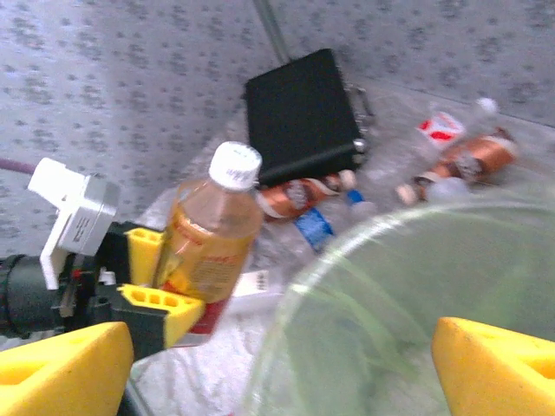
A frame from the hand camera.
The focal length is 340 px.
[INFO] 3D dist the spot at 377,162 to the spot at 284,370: 0.45 m
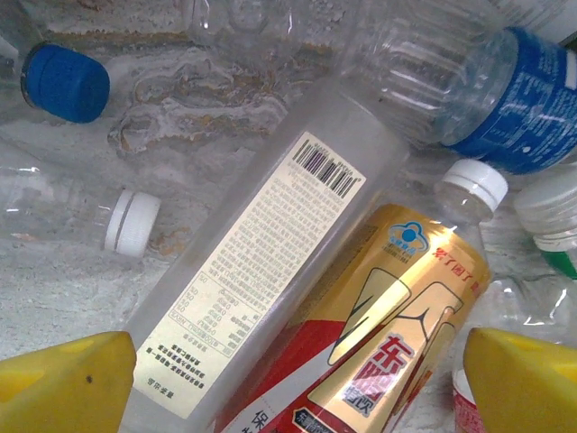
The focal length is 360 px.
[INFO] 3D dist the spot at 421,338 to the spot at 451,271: 0.03 m
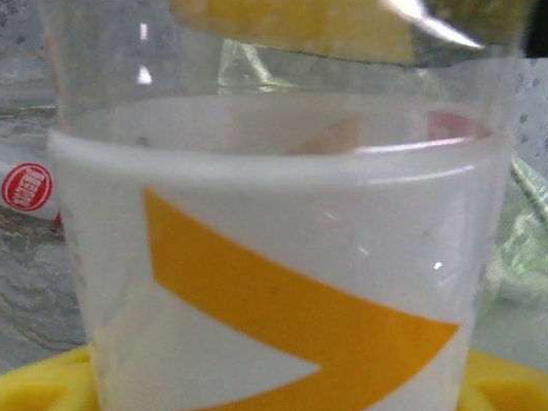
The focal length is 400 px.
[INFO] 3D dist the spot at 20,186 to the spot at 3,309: 0.10 m
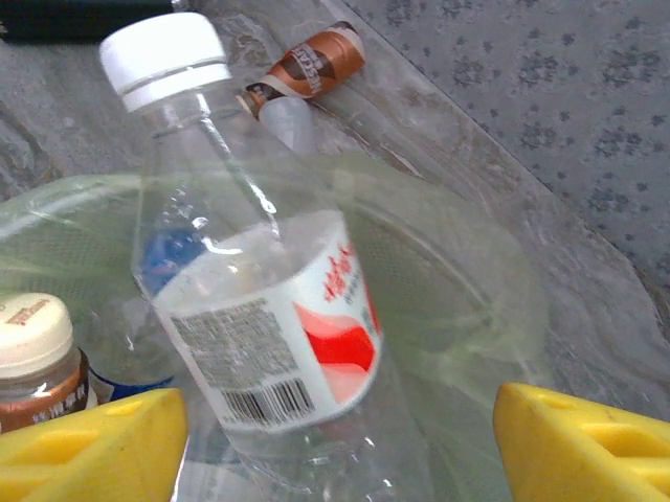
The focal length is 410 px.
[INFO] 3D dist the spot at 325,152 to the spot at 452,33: 0.20 m
